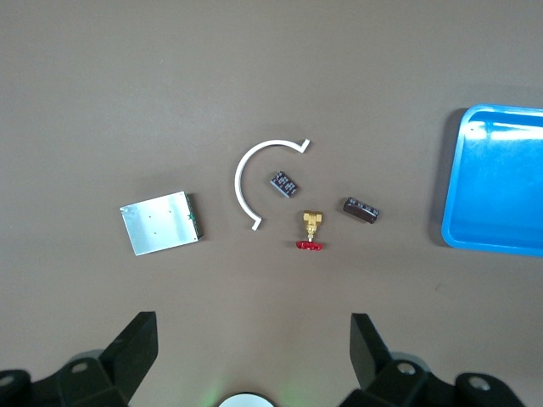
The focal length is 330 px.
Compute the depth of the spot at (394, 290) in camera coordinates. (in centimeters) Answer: Approximately 66.3 centimeters.
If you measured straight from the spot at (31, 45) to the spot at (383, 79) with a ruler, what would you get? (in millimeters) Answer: It's about 665 millimeters.
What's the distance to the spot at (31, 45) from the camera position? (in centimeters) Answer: 62.0 centimeters or so.
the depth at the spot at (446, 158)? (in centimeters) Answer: It's about 62.0 centimeters away.
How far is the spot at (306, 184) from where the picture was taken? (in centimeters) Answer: It's about 63.8 centimeters away.
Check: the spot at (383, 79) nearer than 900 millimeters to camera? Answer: yes
